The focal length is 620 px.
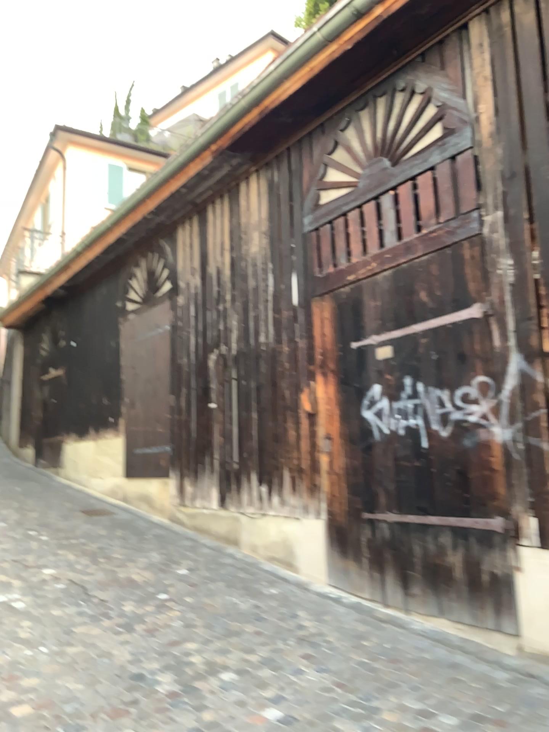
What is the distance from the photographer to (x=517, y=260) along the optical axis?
3875 mm

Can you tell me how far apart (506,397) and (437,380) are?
582 millimetres

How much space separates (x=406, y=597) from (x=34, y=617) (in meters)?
2.66

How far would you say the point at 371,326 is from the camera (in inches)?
195

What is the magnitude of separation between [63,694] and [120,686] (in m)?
0.29

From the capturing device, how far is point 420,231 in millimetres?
4594

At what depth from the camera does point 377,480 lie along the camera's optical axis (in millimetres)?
4816

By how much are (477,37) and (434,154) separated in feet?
2.60

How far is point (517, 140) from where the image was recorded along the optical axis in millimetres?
3930

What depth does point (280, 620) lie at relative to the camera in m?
4.40

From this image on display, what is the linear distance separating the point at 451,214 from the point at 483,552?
230 centimetres

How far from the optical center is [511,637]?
3.81 m

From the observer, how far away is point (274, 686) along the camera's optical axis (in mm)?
3371

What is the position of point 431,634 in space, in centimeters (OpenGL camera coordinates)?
(105, -183, -416)

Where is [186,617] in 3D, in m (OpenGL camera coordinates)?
(-0.64, -1.81, -4.41)

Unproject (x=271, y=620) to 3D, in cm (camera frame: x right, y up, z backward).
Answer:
(-3, -183, -440)

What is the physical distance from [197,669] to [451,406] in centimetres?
233

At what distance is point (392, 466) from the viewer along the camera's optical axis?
470 centimetres
